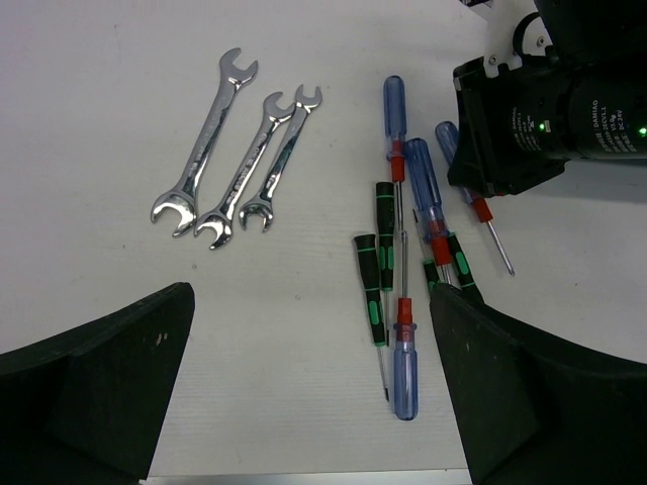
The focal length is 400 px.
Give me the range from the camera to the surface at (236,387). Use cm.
Maybe 32.8 cm.
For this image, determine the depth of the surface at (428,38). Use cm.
39.8 cm, roughly.
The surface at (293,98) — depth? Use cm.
About 36.9 cm from the camera.
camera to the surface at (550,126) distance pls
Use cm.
About 23.4 cm from the camera.
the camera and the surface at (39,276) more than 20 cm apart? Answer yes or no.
yes
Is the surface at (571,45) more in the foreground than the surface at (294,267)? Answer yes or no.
yes
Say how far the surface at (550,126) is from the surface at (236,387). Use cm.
Close to 29.7 cm.
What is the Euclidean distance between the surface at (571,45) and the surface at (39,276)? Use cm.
They're about 39.6 cm apart.
